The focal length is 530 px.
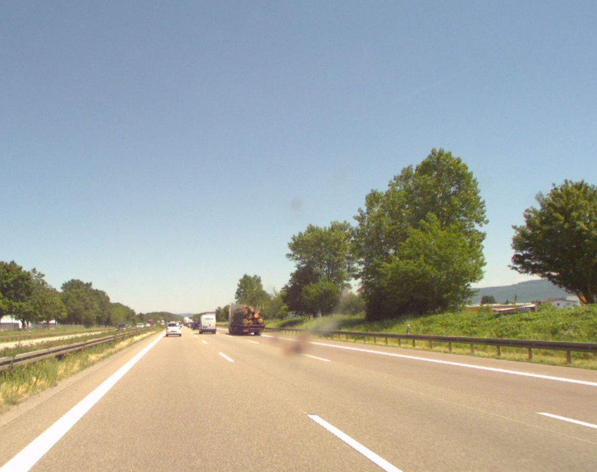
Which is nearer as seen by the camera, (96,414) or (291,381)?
(96,414)

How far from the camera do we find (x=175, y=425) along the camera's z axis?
24.0 ft

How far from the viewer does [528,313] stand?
3045 cm

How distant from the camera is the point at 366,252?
60.0m

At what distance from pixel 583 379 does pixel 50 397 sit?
1314 centimetres

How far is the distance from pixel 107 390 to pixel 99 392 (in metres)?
0.48

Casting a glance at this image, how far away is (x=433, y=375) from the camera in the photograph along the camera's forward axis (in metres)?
15.6

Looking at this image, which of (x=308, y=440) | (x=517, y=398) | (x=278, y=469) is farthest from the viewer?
(x=517, y=398)

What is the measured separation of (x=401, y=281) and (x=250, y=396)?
127 ft

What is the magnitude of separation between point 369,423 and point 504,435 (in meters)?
1.69

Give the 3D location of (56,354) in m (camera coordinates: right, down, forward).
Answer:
(-8.13, 3.81, 16.21)

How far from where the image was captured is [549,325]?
2704 centimetres

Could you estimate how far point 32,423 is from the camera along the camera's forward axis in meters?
7.12

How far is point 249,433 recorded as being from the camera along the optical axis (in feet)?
22.8

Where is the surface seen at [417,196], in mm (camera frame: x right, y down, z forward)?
(10415, -3324, 55891)

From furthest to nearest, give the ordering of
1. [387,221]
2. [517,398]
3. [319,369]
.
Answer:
[387,221] → [319,369] → [517,398]

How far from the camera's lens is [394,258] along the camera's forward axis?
54.1 m

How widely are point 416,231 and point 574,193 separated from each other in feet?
51.2

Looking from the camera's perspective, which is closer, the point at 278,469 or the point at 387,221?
the point at 278,469

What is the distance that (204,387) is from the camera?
11.7m

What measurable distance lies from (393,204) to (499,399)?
47371mm

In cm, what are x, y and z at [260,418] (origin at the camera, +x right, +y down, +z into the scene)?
(-61, 282, 815)

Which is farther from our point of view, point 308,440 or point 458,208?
point 458,208
